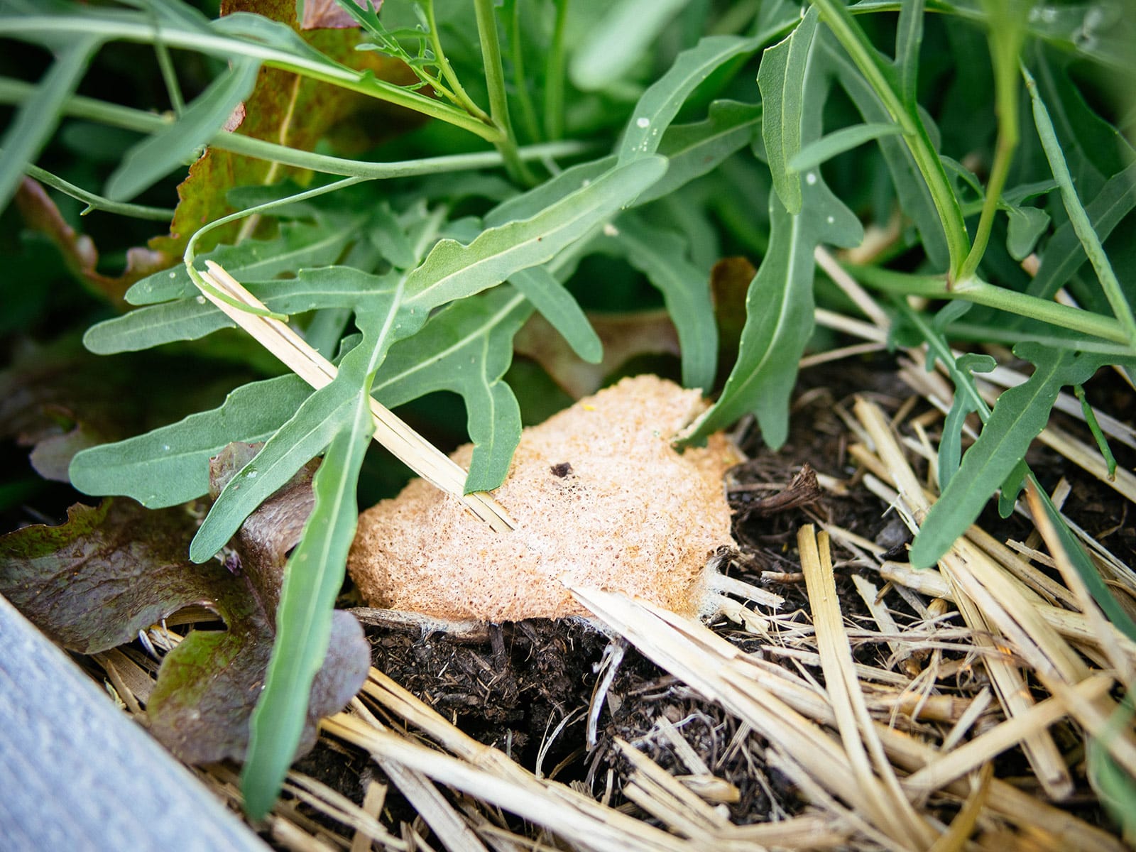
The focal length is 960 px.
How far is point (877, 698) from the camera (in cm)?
17.6
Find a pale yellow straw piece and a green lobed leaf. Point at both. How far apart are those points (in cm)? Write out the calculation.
Pale yellow straw piece: pixel (380, 414), depth: about 20.7 cm
Green lobed leaf: pixel (306, 613), depth: about 16.8 cm
Difference in the image plane: about 3.6 cm
Depth difference = 20.7 - 16.8 = 3.9 cm
Distance = sqrt(difference in the image plane^2 + depth difference^2) = sqrt(3.6^2 + 3.9^2) = 5.3 cm
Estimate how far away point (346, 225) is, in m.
0.240
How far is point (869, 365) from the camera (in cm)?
26.0
